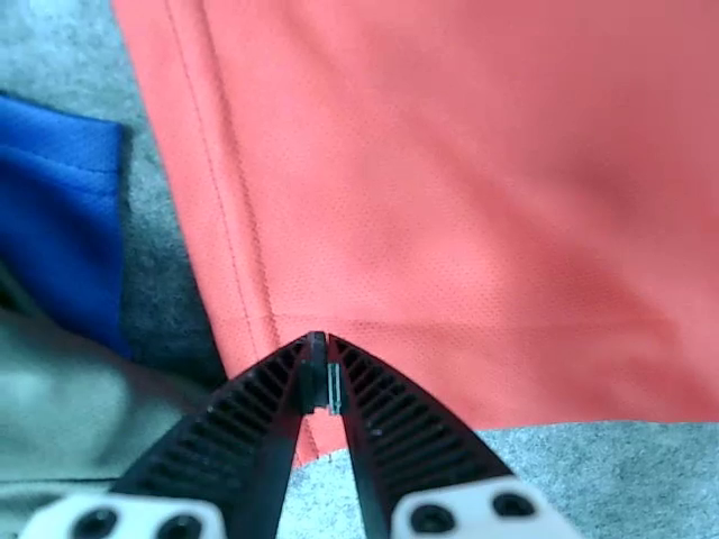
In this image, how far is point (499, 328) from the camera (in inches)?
6.45

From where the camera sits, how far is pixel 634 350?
0.552 ft

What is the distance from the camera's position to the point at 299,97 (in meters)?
0.13

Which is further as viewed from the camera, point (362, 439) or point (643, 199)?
point (643, 199)

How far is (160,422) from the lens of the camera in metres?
0.12

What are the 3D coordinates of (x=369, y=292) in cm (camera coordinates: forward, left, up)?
(15.6, -0.8, -0.9)

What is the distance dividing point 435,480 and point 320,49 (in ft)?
0.32

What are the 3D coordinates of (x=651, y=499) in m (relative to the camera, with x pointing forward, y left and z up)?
(0.207, -0.124, -0.095)

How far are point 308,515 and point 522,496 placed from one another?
0.494 ft

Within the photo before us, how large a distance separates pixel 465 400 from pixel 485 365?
0.02 metres

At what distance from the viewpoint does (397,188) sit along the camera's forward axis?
0.14m

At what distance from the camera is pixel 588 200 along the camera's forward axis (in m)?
0.15

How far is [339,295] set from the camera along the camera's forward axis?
0.16 metres

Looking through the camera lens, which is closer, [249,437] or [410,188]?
[249,437]

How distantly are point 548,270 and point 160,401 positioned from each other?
115 mm

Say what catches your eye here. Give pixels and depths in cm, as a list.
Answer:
- grey table [629,484]: 20.5 cm
- red shirt [472,202]: 14.7 cm
- blue shirt [56,215]: 13.1 cm
- olive shirt [79,427]: 11.1 cm

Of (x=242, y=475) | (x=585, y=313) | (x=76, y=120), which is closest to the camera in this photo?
(x=242, y=475)

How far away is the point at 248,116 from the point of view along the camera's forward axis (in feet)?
0.43
